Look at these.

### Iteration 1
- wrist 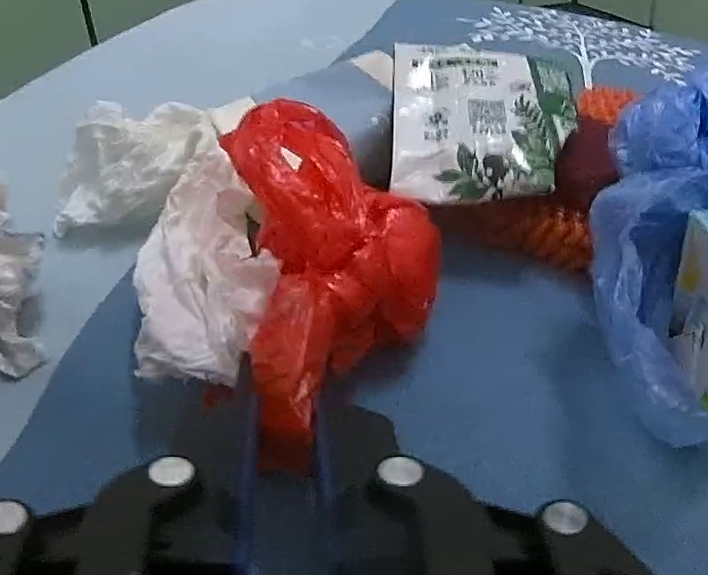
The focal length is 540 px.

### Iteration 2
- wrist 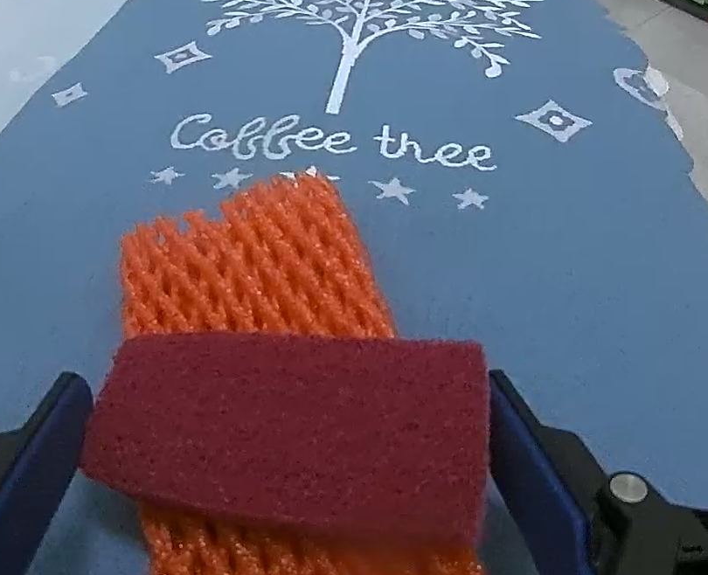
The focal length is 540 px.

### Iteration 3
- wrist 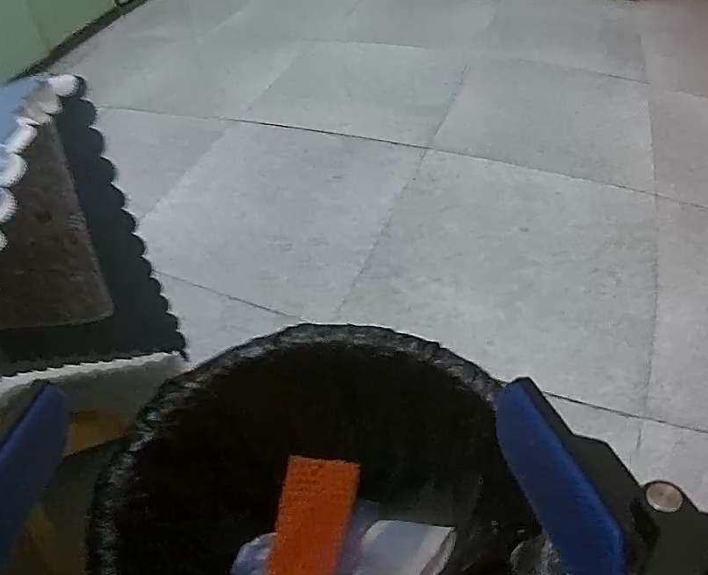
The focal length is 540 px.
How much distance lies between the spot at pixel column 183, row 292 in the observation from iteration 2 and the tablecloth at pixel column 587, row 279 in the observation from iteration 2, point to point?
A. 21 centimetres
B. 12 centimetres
B. 12 centimetres
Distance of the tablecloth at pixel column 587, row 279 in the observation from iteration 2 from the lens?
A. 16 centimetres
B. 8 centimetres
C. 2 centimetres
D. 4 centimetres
A. 16 centimetres
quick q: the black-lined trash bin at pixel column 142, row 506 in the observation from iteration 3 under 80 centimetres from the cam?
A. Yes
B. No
A. Yes
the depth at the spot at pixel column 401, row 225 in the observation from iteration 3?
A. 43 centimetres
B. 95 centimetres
B. 95 centimetres
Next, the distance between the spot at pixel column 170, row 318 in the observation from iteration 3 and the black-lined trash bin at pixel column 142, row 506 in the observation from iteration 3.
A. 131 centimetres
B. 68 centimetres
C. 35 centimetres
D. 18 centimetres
C. 35 centimetres
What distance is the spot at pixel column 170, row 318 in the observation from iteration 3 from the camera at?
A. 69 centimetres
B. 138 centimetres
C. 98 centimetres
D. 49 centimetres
A. 69 centimetres
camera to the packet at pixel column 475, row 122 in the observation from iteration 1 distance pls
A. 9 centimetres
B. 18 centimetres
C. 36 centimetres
B. 18 centimetres
